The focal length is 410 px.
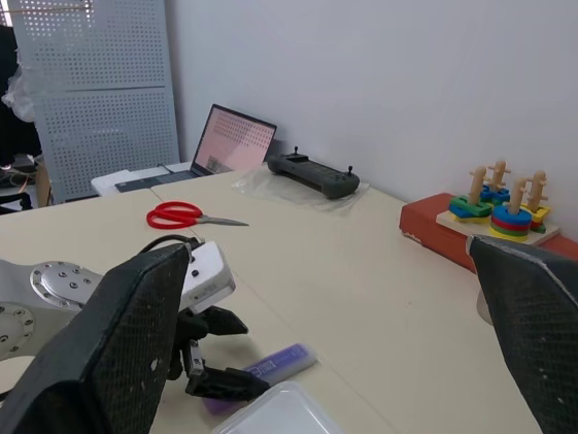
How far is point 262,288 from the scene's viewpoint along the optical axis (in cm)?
53.8

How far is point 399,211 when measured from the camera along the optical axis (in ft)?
2.56

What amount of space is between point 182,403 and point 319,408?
0.405ft

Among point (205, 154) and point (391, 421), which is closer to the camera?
point (391, 421)

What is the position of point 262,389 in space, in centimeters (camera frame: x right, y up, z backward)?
(-2.4, -15.2, -35.7)

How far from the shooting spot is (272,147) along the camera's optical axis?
4.055 ft

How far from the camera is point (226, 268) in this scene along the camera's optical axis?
334 mm

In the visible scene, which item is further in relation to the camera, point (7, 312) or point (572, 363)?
point (7, 312)

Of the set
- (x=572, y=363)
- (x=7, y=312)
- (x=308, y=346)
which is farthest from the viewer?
(x=308, y=346)

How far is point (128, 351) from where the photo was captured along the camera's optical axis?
0.07m

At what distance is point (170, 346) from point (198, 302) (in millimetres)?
254

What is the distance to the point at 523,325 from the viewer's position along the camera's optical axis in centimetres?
8.0

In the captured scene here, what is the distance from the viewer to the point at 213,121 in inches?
56.34

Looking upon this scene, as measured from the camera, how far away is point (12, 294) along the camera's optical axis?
0.867ft

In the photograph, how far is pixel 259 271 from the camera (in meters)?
0.57

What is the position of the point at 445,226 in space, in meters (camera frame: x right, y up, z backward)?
(0.235, -0.014, -0.606)

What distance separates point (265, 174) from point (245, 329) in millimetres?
556

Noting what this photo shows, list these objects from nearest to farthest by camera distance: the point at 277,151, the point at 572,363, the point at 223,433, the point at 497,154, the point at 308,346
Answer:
the point at 572,363 < the point at 223,433 < the point at 308,346 < the point at 497,154 < the point at 277,151

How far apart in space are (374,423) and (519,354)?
0.32 meters

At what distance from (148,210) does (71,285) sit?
17.62 inches

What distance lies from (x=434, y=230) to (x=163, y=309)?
0.60m

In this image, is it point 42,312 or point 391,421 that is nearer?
point 42,312

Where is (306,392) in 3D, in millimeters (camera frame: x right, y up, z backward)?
(16, -165, -380)
